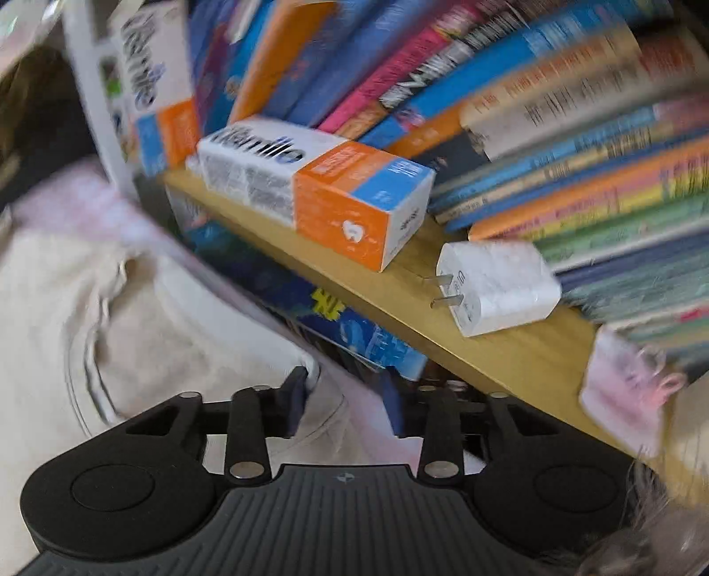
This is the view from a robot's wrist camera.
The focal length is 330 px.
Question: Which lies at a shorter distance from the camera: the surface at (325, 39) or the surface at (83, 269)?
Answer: The surface at (325, 39)

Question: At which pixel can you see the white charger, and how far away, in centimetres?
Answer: (496, 288), 13.4 centimetres

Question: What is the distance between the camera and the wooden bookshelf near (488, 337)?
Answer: 14.6 centimetres

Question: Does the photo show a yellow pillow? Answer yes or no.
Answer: No

